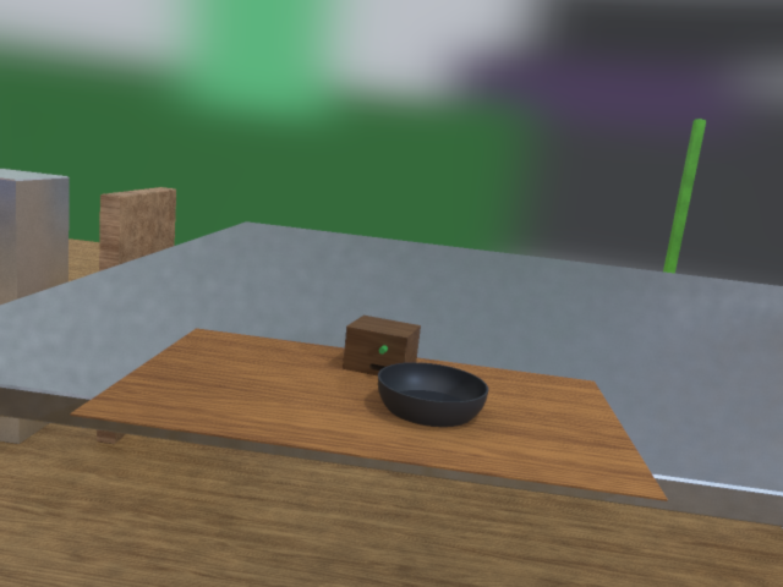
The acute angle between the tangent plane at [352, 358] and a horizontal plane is 90 deg.
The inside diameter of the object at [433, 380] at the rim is 0.093 m.
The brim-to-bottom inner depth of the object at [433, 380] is 0.024 m.
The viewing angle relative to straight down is 78 deg.
